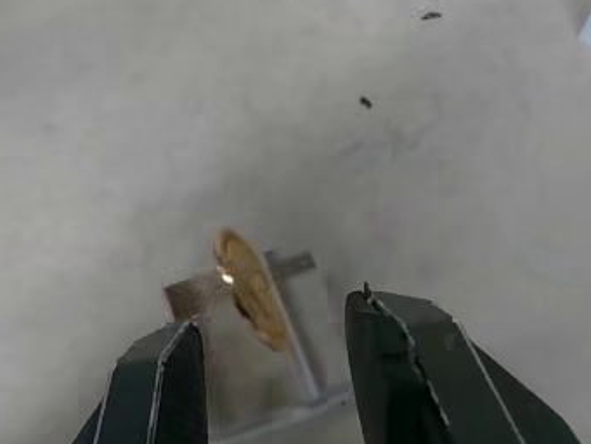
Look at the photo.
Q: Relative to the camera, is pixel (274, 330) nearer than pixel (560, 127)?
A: yes
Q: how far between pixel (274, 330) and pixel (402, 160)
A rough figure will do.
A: 5 centimetres
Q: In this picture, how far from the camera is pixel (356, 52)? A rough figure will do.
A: 17 centimetres
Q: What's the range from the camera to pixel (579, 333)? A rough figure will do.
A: 14 centimetres
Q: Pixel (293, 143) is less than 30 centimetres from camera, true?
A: yes
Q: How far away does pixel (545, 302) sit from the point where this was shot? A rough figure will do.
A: 14 centimetres
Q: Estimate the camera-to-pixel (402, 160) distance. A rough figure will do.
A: 15 centimetres
